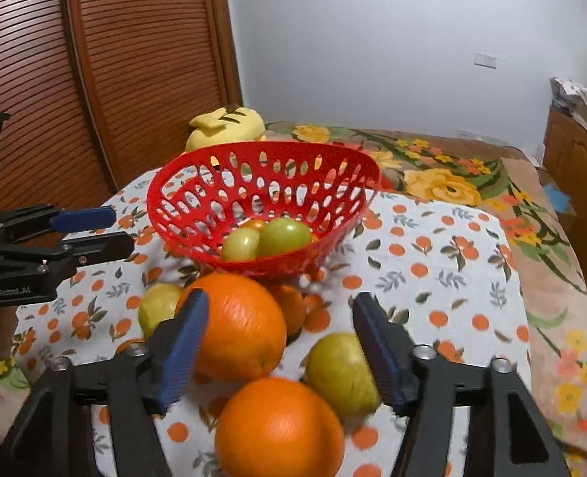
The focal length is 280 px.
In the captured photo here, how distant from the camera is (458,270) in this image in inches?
11.51

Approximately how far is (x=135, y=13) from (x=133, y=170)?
61.1cm

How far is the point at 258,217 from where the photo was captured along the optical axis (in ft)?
1.295

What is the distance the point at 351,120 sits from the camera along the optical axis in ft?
6.796

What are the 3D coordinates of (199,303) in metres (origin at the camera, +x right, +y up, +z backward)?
(-0.038, -0.027, -0.110)

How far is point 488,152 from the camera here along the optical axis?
111.0 centimetres

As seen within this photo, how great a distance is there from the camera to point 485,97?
59.41 inches

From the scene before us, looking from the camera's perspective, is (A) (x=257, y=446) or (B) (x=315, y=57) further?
(B) (x=315, y=57)

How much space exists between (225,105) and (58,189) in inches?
35.99

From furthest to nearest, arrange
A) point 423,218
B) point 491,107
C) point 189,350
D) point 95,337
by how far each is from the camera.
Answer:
point 491,107 > point 423,218 > point 95,337 > point 189,350

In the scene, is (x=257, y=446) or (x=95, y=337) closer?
(x=257, y=446)

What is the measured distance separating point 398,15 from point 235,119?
1.423 metres

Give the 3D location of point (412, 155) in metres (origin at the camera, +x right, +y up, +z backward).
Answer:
(0.533, 0.360, -1.142)

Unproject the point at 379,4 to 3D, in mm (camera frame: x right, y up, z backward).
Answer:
(621, 1581, -1386)

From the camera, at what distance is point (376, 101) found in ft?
6.210

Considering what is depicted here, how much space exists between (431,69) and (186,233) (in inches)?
80.59

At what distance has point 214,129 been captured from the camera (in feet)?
3.367

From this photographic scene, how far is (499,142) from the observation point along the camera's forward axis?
1.664 meters

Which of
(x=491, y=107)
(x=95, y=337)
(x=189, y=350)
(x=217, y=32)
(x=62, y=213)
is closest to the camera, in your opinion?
(x=189, y=350)

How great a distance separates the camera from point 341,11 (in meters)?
1.513

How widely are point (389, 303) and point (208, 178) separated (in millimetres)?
393

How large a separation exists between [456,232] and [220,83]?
1287 mm

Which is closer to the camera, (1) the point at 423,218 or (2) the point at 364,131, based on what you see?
(1) the point at 423,218
